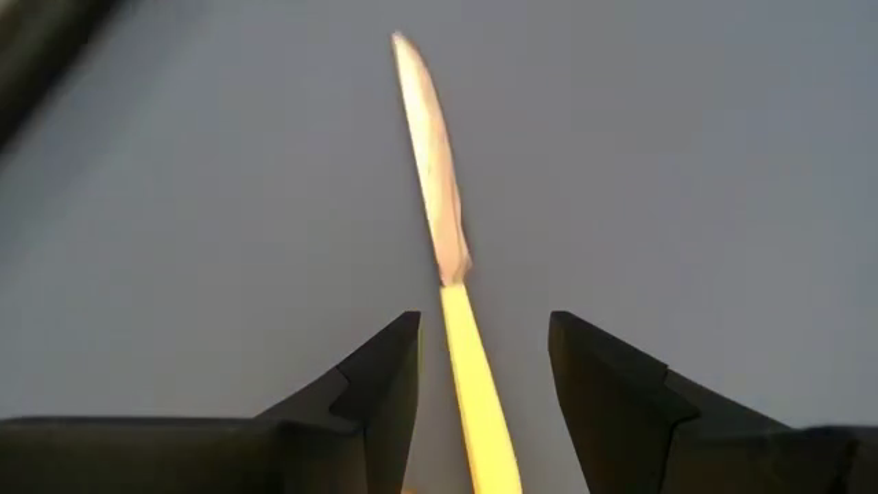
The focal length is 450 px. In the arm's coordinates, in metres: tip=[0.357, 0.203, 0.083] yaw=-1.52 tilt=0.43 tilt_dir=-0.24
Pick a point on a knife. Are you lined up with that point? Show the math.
Knife: at (449, 275)
Going straight down, the gripper lands at: (444, 308)
Offset right in the image ≈ 0.003 m
Offset up in the image ≈ 0.014 m
Image right, in the arm's axes = (cos(yaw), sin(yaw)) = (cos(-1.52), sin(-1.52)) = (0.051, -0.999)
Image up, in the arm's axes = (-sin(yaw), cos(yaw)) = (0.999, 0.051)
Move = offset right × image right + offset up × image up = 0.003 × (0.051, -0.999) + 0.014 × (0.999, 0.051) = (0.014, -0.002) m
Target = tip + move = (0.357, 0.203) + (0.014, -0.002) = (0.371, 0.201) m
Length of the move = √(0.014² + (-0.002)²) = 0.014 m
Lined up (within 0.02 m)? 0.014 < 0.02, so yes
